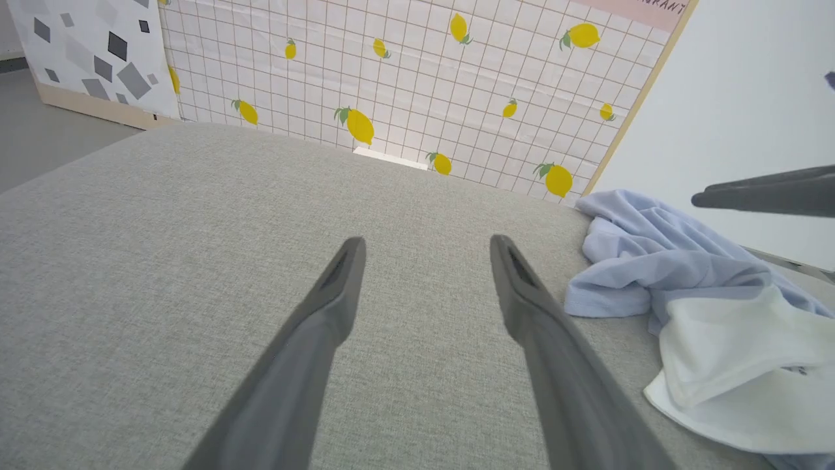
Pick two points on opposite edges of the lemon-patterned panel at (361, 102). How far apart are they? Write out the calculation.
Actual span ~ 127.4 cm
Edge pixels: (179, 102), (637, 102)
Span in the image = 637 - 179 = 458 px
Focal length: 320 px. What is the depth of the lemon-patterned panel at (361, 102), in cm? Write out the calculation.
Distance from the camera = focal length * actual span / span in the image = 320 * 127.4 / 458 = 89.0 cm
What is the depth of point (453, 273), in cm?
25.6
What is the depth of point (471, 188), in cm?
40.4
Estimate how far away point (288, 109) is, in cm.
91.3
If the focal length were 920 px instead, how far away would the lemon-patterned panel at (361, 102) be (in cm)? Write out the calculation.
Distance from the camera = focal length * actual span / span in the image = 920 * 127.4 / 458 = 255.9 cm
